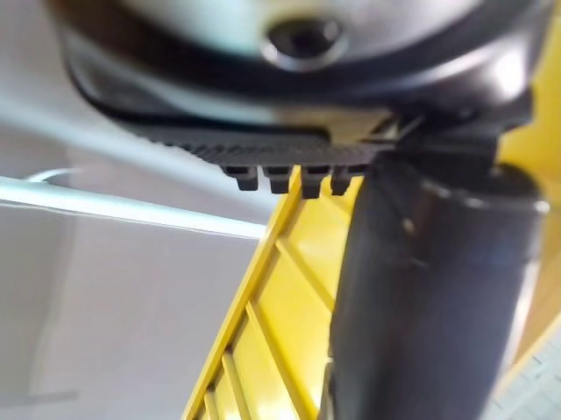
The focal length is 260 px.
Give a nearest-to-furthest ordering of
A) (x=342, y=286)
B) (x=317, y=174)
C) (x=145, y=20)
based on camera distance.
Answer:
(x=145, y=20) < (x=342, y=286) < (x=317, y=174)

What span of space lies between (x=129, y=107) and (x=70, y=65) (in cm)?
1.1

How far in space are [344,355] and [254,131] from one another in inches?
2.11

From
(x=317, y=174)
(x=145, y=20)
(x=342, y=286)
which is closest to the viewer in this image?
(x=145, y=20)

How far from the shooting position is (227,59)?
0.04 meters

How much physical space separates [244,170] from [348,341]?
0.08m

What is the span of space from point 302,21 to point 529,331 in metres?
0.14

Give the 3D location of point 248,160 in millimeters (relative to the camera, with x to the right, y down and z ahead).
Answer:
(-12, -18, 73)

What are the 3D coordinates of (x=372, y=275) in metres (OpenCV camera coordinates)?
(0.017, 0.011, 0.054)

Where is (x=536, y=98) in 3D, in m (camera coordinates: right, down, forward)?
(0.127, -0.066, 0.134)

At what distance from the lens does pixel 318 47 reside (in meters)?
0.04

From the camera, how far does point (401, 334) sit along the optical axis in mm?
50

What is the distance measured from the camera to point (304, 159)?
2.77 inches

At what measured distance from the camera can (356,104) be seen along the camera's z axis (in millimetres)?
43

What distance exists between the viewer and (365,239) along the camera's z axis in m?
0.06

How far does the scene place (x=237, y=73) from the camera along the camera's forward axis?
0.04 metres

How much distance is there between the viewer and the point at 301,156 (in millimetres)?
66

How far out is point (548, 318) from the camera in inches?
4.09

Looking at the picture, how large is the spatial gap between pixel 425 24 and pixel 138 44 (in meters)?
0.04

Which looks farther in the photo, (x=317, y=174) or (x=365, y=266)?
(x=317, y=174)

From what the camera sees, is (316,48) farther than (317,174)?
No

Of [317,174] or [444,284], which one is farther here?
[317,174]
